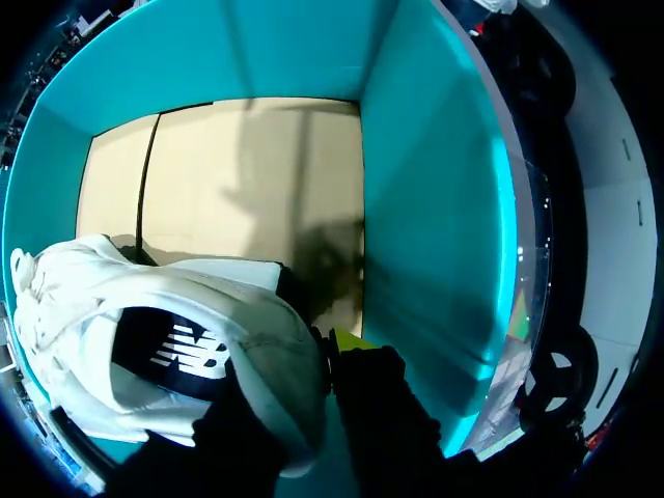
Q: Depth to the point at (218, 174), please.
Options: 542 mm | 300 mm | 167 mm
A: 167 mm
Q: Farther one, the point at (304, 80) or the point at (400, 242)?
Options: the point at (400, 242) | the point at (304, 80)
A: the point at (304, 80)
Q: For this image, determine the depth of the point at (274, 85).
Options: 154 mm | 74 mm
A: 154 mm
Q: Estimate the real-world distance between the point at (400, 242) and the point at (218, 174).
Options: 55 mm | 33 mm | 92 mm | 155 mm
A: 155 mm
